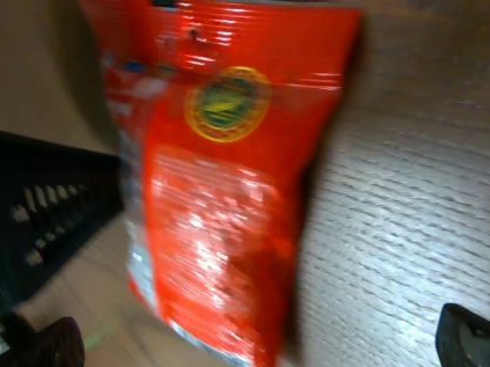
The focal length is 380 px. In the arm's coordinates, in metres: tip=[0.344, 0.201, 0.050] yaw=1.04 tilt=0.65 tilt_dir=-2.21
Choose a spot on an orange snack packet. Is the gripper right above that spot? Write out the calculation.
Orange snack packet: at (221, 116)
Going straight down, the gripper lands at: (352, 252)
Gap right in the picture ≈ -0.043 m
Gap up in the picture ≈ 0.049 m
Picture right, in the arm's axes = (cos(yaw), sin(yaw)) = (cos(1.04), sin(1.04)) = (0.506, 0.862)
Picture up, in the arm's axes = (-sin(yaw), cos(yaw)) = (-0.862, 0.506)
Move = gap right × picture right + gap up × picture up = -0.043 × (0.506, 0.862) + 0.049 × (-0.862, 0.506) = (-0.064, -0.012) m
Goal = tip + move = (0.344, 0.201) + (-0.064, -0.012) = (0.280, 0.189) m
Distance to move = √((-0.064)² + (-0.012)²) = 0.065 m
Lined up (within 0.02 m)? 0.065 ≥ 0.02, so no
